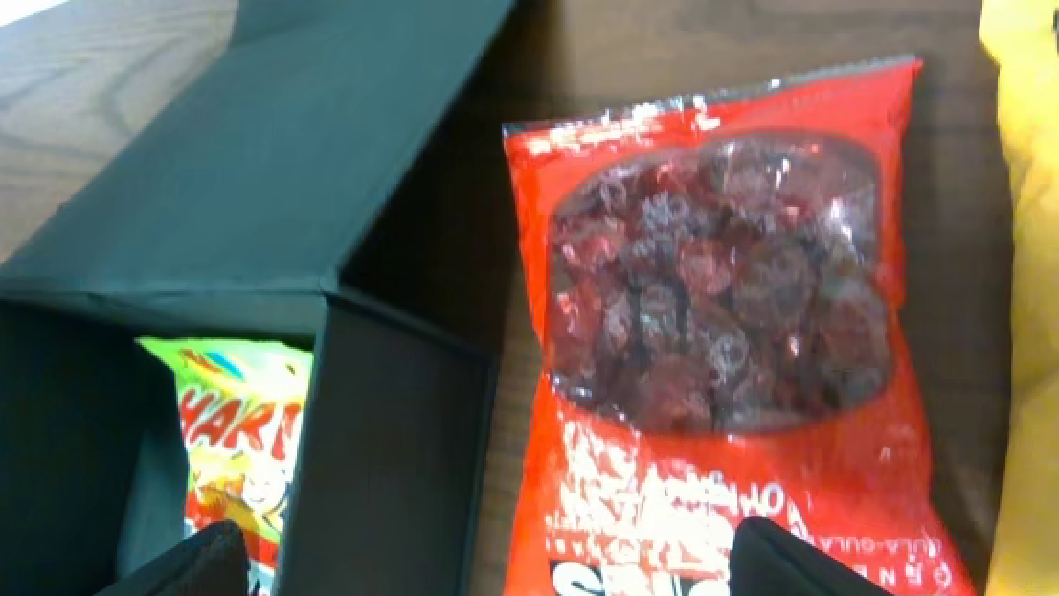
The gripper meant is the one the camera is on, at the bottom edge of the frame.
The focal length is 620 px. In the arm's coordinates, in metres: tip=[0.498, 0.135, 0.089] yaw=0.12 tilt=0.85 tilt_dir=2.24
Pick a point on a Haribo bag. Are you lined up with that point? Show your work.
Haribo bag: at (728, 409)
Where the gripper would land, going straight down: (627, 549)
Gap right in the picture ≈ 0.027 m
Gap up in the picture ≈ 0.033 m
Picture right, in the arm's axes = (cos(yaw), sin(yaw)) = (cos(0.12), sin(0.12)) = (0.993, 0.120)
Picture up, in the arm's axes = (-sin(yaw), cos(yaw)) = (-0.120, 0.993)
Move = gap right · picture right + gap up · picture up = 0.027 · (0.993, 0.120) + 0.033 · (-0.120, 0.993) = (0.023, 0.036) m
New position = tip + move = (0.498, 0.135) + (0.023, 0.036) = (0.521, 0.171) m
Length of the move = √(0.023² + 0.036²) = 0.043 m
Lined up (within 0.02 m)? 0.043 ≥ 0.02, so no
